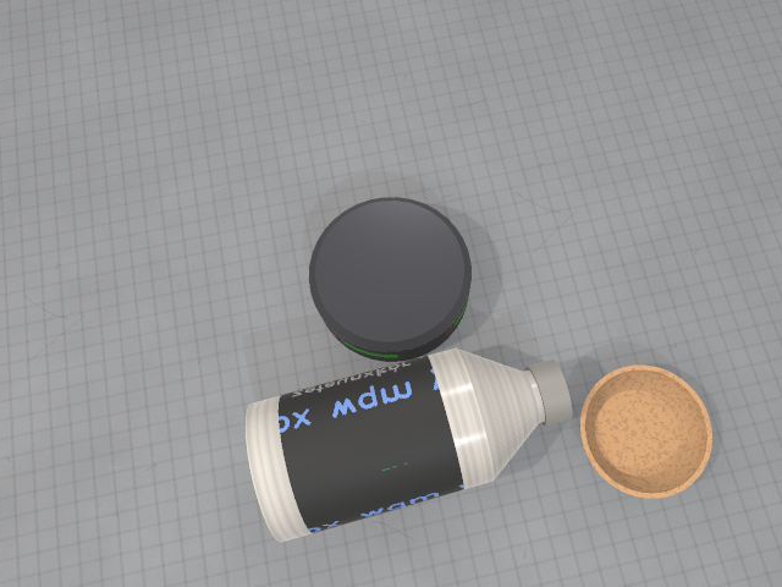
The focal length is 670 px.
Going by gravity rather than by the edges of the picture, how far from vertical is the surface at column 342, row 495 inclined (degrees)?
49 deg

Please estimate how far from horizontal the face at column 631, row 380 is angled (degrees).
57 deg

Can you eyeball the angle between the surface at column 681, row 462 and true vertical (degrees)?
37 deg

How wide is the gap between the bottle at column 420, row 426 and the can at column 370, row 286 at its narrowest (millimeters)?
7 mm

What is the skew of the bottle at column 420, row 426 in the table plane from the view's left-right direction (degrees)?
14 deg

